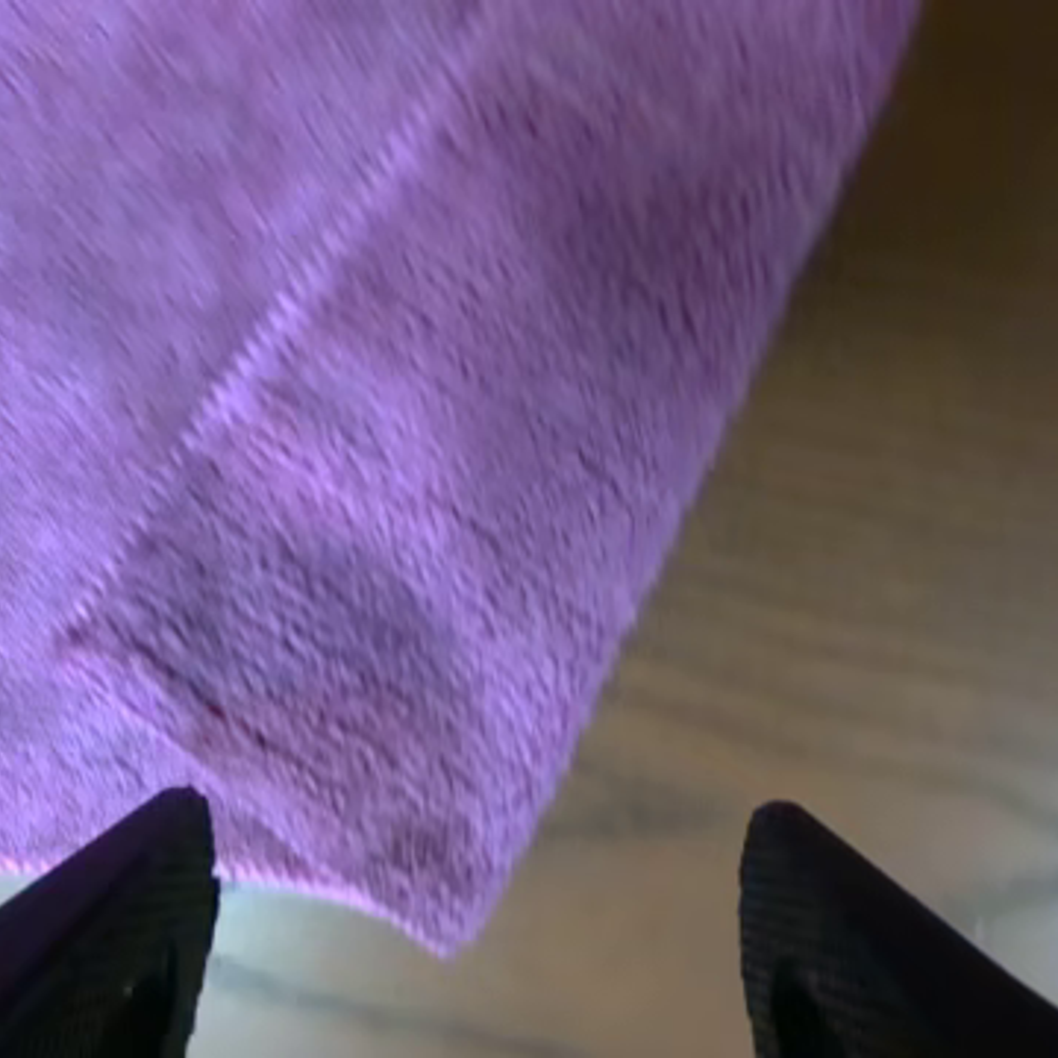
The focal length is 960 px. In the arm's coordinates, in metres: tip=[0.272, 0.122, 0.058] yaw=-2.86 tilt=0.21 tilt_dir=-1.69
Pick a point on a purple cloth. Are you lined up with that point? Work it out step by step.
Purple cloth: pixel (154, 342)
Spot straight below the gripper: (444, 639)
Gap right in the image ≈ -0.044 m
Gap up in the image ≈ 0.048 m
Image right, in the arm's axes = (cos(yaw), sin(yaw)) = (cos(-2.86), sin(-2.86)) = (-0.961, -0.278)
Image up, in the arm's axes = (-sin(yaw), cos(yaw)) = (0.278, -0.961)
Move = gap right * image right + gap up * image up = -0.044 * (-0.961, -0.278) + 0.048 * (0.278, -0.961) = (0.056, -0.034) m
Goal = tip + move = (0.272, 0.122) + (0.056, -0.034) = (0.328, 0.088) m
Length of the move = sqrt(0.056^2 + (-0.034)^2) = 0.066 m
Lined up (within 0.02 m)? 0.066 >= 0.02, so no
